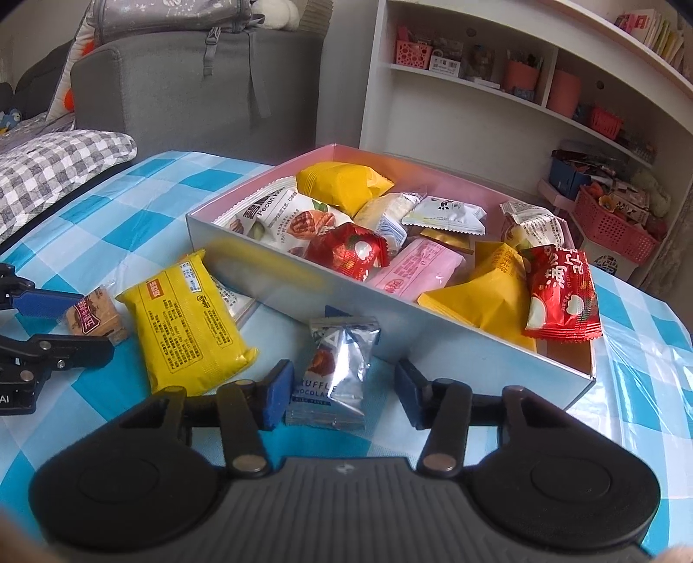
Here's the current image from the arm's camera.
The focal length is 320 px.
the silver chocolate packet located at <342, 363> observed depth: 14.4 cm
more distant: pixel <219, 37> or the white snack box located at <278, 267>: pixel <219, 37>
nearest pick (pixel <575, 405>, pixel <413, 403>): pixel <413, 403>
